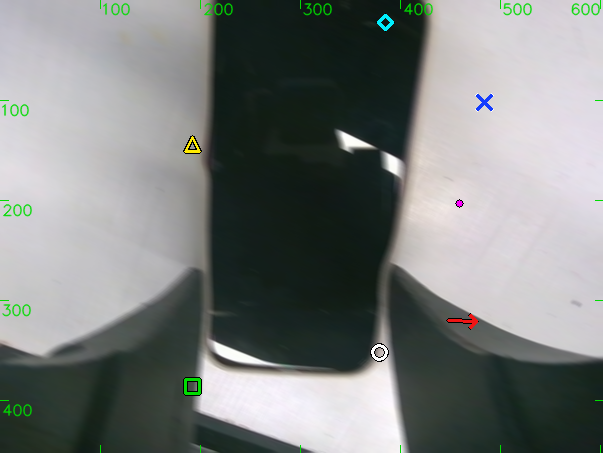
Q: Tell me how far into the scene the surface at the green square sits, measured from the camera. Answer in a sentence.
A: From the lens, the surface at the green square is about 110 millimeters away.
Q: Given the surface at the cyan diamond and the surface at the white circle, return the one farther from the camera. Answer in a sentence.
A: For the surface at the cyan diamond versus the surface at the white circle, the deeper object is the surface at the white circle.
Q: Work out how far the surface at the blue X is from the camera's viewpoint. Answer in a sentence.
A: In this image, the depth of the surface at the blue X is roughly 139 millimeters.
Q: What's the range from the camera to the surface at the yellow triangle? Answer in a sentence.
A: The depth of the surface at the yellow triangle is 138 millimeters.
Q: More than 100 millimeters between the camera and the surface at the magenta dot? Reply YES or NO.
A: YES
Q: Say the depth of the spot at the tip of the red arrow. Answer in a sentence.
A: Along the camera's viewing axis, the spot at the tip of the red arrow is 88 millimeters out.
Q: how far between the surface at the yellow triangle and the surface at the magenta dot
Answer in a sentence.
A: The 3D distance between the surface at the yellow triangle and the surface at the magenta dot comes to 108 millimeters.
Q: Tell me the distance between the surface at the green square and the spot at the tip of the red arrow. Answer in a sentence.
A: The 3D distance between the surface at the green square and the spot at the tip of the red arrow comes to 82 millimeters.
